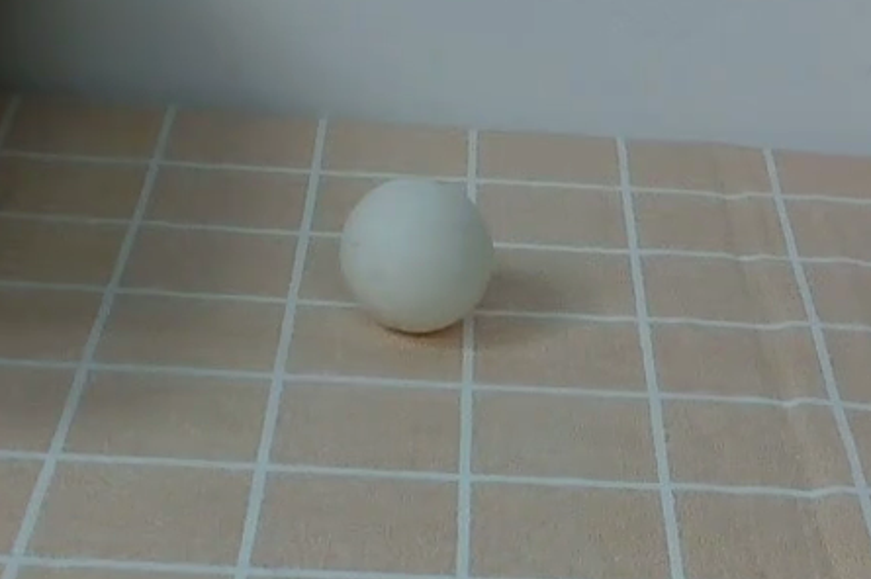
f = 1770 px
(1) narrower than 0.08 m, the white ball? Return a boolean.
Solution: true
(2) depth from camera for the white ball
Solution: about 0.450 m
